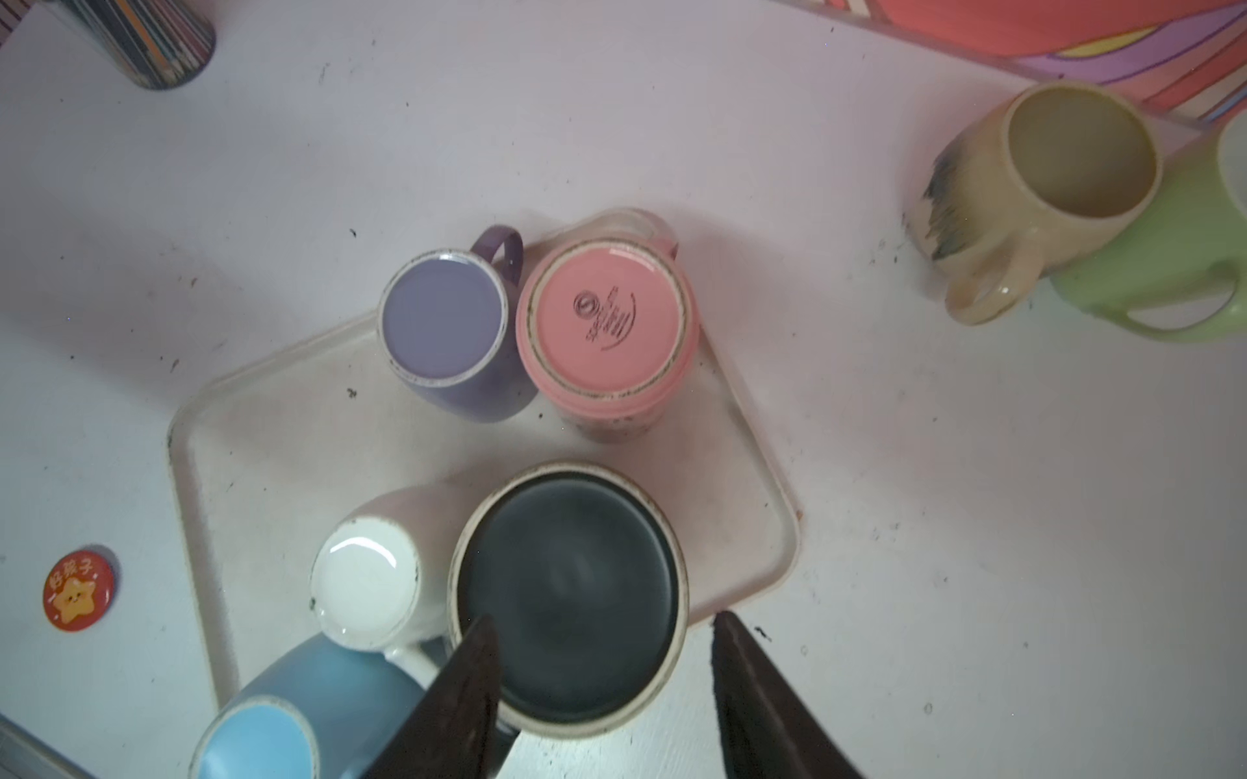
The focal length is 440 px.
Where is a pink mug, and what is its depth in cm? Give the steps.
Pixel: (608, 328)
Opposite edges: (549, 253), (679, 386)
Apparent size = sqrt((679 - 549)^2 + (386 - 253)^2) = 186 px
True size ≈ 8.4 cm
Distance = focal length * true size / apparent size = 440 * 8.4 / 186 = 19.9 cm
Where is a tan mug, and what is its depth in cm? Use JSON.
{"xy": [1045, 176], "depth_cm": 29.0}
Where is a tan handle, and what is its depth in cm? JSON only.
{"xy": [984, 293], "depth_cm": 25.3}
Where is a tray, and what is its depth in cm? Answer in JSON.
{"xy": [309, 433], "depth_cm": 31.5}
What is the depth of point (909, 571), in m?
0.28
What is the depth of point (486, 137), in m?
0.36
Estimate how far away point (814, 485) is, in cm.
29.4
